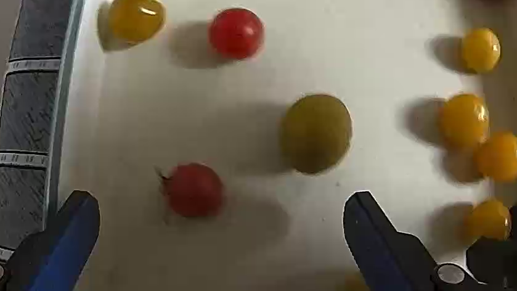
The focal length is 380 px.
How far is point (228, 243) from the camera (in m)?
0.131
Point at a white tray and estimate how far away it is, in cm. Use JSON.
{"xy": [355, 28], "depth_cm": 15.6}
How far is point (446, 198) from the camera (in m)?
0.133
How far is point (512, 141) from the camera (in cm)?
12.0
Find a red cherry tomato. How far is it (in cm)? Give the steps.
Pixel: (235, 31)
Edge pixels: (208, 33), (263, 33)
Size in pixels = 263 − 208 = 55 px
Real size ≈ 2.0 cm
Distance = focal length × real size ÷ size in pixels = 380 × 2.0 ÷ 55 = 13.8 cm
